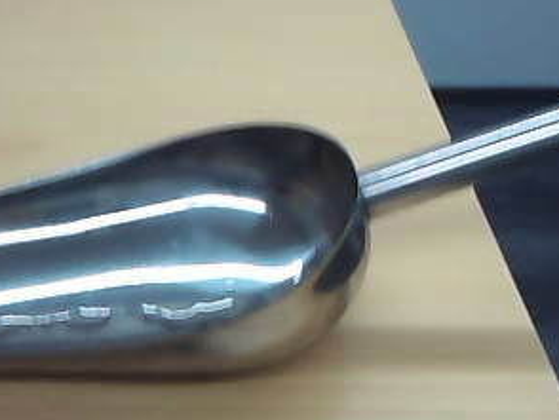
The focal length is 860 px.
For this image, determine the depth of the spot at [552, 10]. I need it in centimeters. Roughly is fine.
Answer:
199
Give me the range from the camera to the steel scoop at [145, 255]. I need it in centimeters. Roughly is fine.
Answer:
32
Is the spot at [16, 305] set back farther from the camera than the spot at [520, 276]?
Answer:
no
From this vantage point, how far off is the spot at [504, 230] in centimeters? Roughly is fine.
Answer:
168
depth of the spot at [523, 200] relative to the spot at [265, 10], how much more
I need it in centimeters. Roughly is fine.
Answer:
120
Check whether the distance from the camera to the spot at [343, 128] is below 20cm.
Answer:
no
